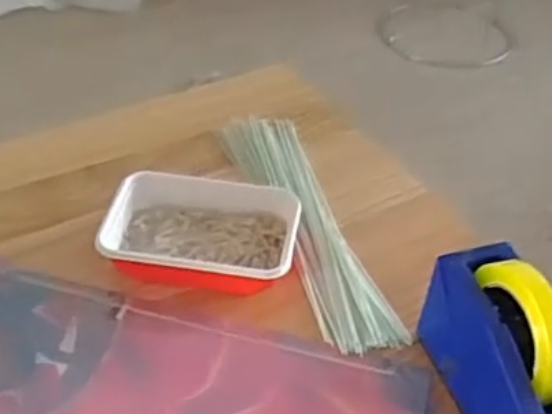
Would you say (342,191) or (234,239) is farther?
(342,191)

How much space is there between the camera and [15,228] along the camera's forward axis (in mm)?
757

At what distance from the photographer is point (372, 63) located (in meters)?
2.269

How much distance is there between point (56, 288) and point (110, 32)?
58.08 inches

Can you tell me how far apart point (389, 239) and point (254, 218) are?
0.143 metres

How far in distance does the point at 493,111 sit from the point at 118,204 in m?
1.598

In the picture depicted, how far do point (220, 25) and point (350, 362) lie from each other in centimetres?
175.6

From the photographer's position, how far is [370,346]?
65.7 centimetres

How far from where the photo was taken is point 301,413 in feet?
1.970

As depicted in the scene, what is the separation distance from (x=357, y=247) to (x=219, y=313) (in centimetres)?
18.3

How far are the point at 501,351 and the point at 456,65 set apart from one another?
173.9 centimetres

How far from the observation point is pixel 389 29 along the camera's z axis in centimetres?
223.2

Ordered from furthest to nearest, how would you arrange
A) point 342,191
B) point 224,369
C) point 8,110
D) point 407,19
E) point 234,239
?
point 407,19 → point 8,110 → point 342,191 → point 234,239 → point 224,369

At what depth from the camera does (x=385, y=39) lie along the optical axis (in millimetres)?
2224

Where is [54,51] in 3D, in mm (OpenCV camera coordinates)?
(-557, -391, 2042)

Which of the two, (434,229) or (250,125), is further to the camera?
(250,125)

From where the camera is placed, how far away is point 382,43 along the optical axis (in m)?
2.186

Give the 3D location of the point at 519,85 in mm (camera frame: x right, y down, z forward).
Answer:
(639, -319, 2089)

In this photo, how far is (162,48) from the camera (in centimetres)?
213.4

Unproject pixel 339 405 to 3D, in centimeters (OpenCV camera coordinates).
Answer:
(4.9, 15.2, 61.0)

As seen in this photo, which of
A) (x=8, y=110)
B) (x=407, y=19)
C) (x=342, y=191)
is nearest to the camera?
(x=342, y=191)

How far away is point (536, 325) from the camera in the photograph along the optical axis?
54.1 cm

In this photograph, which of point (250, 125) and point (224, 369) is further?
point (250, 125)
